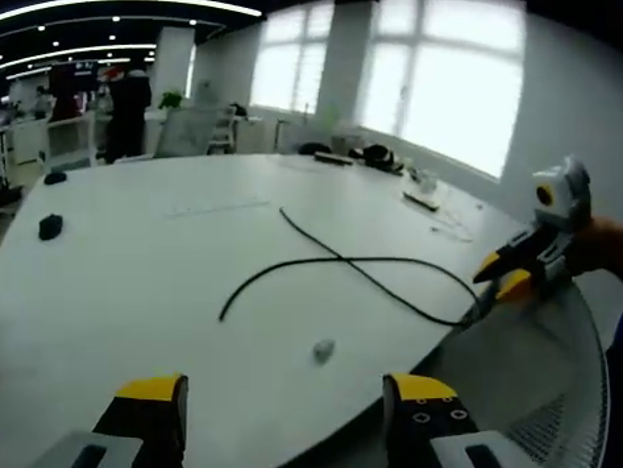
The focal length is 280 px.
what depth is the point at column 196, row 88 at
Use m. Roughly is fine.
4.8 m.
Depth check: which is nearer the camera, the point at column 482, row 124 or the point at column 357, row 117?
The point at column 482, row 124.
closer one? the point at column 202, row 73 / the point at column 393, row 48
The point at column 393, row 48.
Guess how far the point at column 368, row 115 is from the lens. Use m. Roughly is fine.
2.7 m.
